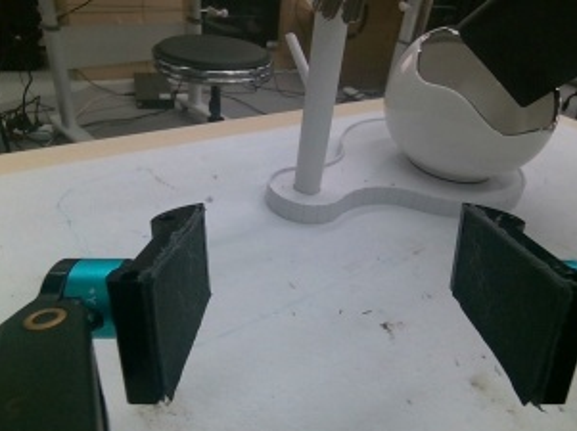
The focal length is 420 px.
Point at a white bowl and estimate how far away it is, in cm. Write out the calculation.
Pixel: (462, 129)
Opposite edges: (391, 72), (533, 155)
Span in pixels = sqrt((533 - 391)**2 + (155 - 72)**2) = 164 px
True span ~ 12.5 cm
Distance from the camera = focal length * true span / span in pixels = 420 * 12.5 / 164 = 32.0 cm
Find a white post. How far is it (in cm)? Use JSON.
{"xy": [330, 27], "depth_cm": 23.3}
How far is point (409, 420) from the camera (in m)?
0.178
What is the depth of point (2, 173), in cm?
29.4
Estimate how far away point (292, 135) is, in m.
0.413
